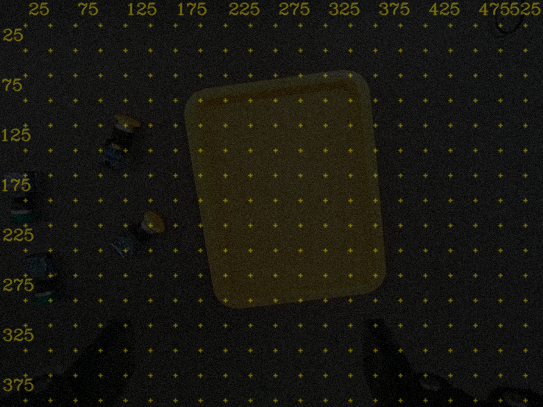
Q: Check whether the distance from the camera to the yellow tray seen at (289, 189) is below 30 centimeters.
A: No
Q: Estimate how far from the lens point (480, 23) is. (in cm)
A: 55.1 centimeters
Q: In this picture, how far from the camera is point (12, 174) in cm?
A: 58.7 centimeters
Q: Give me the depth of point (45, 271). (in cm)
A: 61.3 centimeters
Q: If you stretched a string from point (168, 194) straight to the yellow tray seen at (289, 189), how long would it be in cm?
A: 18.8 centimeters
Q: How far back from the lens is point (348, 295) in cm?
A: 63.4 centimeters
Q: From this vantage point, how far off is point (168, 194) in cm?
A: 61.1 centimeters
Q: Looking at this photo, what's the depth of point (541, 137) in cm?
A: 58.0 centimeters
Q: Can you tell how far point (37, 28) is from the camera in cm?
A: 56.6 centimeters
